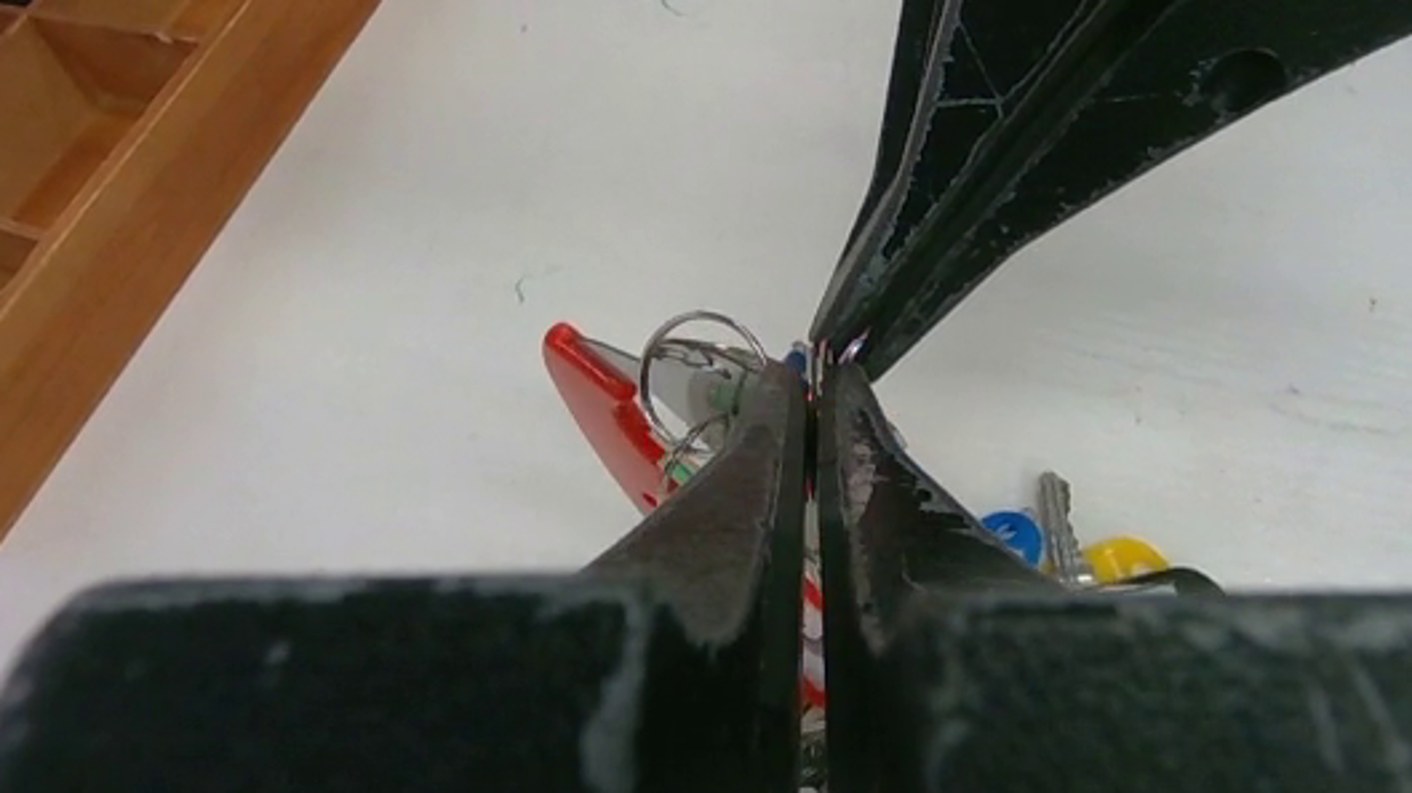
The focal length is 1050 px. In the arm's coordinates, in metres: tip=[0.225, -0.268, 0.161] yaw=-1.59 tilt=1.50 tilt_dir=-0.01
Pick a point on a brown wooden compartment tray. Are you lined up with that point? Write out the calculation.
Brown wooden compartment tray: at (158, 62)
Spot straight below the gripper: (903, 653)
Offset right in the picture ≈ -0.257 m
Offset up in the picture ≈ 0.205 m
Picture right, in the arm's axes = (cos(yaw), sin(yaw)) = (cos(-1.59), sin(-1.59)) = (-0.019, -1.000)
Picture up, in the arm's axes = (-sin(yaw), cos(yaw)) = (1.000, -0.019)
Move = offset right × picture right + offset up × picture up = -0.257 × (-0.019, -1.000) + 0.205 × (1.000, -0.019) = (0.210, 0.253) m
Target = tip + move = (0.225, -0.268) + (0.210, 0.253) = (0.435, -0.015) m
Distance to move = √(0.210² + 0.253²) = 0.329 m
Lined up (within 0.02 m)? 0.329 ≥ 0.02, so no
